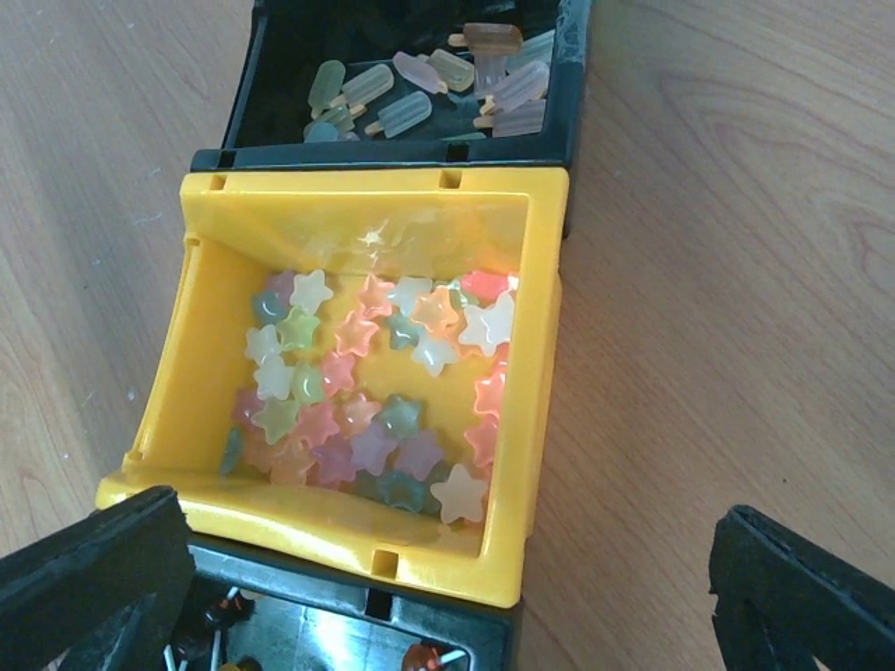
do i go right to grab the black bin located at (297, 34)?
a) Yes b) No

b)

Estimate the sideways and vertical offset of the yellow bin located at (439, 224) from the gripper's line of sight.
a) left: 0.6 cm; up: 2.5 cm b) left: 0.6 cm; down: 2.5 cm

a)

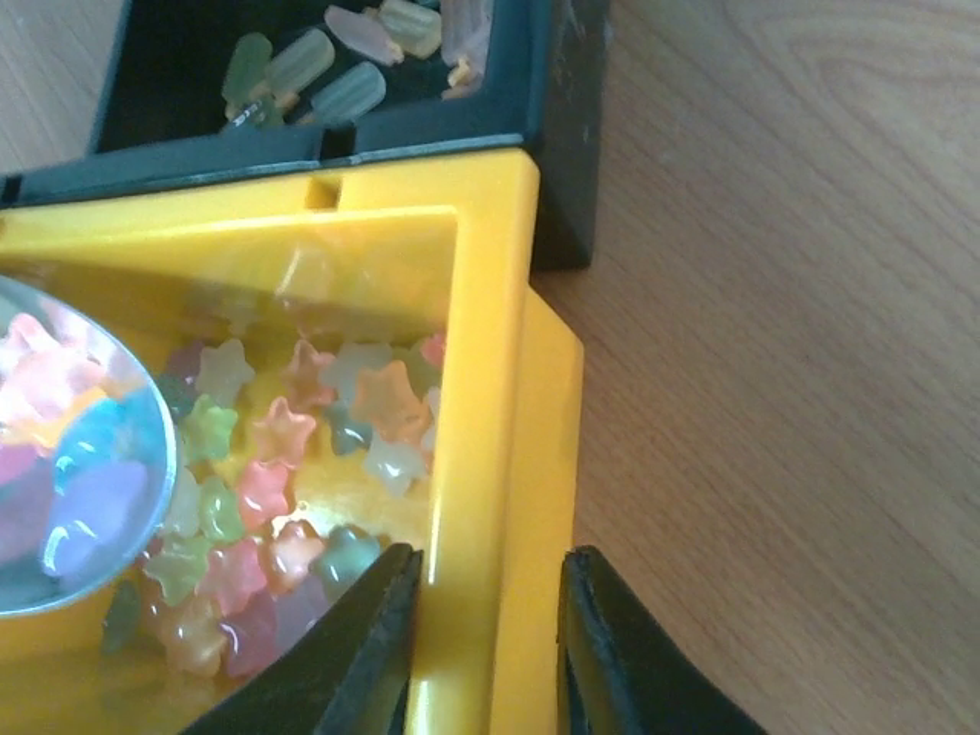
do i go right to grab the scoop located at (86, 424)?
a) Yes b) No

b)

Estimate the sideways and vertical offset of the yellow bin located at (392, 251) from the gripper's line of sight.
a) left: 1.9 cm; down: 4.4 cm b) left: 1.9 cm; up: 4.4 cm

b)

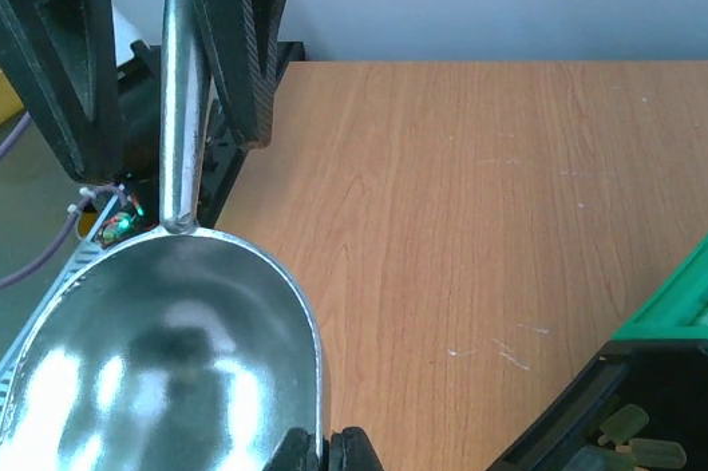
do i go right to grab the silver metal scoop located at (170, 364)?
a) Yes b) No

b)

